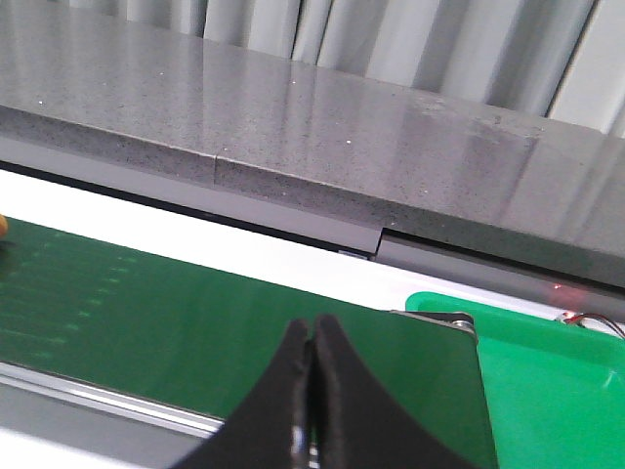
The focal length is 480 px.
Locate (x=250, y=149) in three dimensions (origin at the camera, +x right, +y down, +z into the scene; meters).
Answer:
(-0.076, -0.096, 0.625)

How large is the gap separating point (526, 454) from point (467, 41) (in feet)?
2.903

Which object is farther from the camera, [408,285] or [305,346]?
[408,285]

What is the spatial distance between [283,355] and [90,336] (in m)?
0.301

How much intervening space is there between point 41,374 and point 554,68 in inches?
43.61

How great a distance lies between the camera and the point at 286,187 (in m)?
0.588

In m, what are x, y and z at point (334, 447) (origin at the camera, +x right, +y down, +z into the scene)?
(0.003, 0.030, 0.064)

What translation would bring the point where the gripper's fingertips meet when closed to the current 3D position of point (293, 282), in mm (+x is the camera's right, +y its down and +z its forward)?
(-21, 37, 441)

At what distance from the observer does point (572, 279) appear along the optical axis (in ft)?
1.964

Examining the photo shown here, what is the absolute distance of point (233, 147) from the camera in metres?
0.621

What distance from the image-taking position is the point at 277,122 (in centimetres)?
73.2

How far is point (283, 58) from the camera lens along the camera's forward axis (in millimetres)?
1110

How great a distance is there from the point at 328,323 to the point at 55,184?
63.4 centimetres

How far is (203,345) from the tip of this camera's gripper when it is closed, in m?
0.262

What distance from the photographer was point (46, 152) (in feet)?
2.061

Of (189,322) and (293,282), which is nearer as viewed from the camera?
(189,322)

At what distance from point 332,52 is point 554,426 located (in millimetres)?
875

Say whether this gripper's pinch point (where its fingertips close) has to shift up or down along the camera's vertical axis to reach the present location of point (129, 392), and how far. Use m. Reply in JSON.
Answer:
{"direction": "down", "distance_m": 0.078}

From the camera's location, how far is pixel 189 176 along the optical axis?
1.976 ft

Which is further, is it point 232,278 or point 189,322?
point 232,278

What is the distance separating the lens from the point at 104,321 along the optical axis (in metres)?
0.361

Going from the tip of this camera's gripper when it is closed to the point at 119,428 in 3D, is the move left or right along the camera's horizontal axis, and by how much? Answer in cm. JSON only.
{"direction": "left", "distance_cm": 13.2}

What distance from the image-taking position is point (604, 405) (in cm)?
48.0

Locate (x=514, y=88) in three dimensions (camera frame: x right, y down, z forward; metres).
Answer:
(0.467, -0.307, 1.104)

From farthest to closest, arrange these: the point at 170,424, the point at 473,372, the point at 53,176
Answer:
the point at 53,176 > the point at 473,372 > the point at 170,424

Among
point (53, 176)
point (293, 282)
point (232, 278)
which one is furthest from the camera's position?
point (53, 176)

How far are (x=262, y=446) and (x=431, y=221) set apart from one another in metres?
0.535
